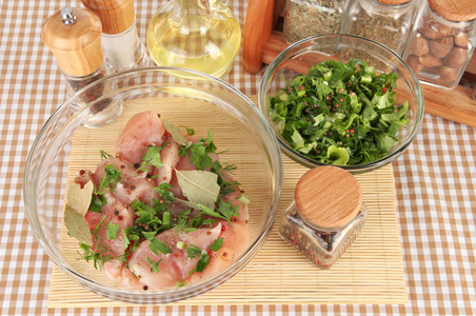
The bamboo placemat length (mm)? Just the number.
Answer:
376
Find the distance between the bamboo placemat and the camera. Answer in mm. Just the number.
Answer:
840
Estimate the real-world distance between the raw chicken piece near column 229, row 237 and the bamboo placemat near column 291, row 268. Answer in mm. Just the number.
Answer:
99
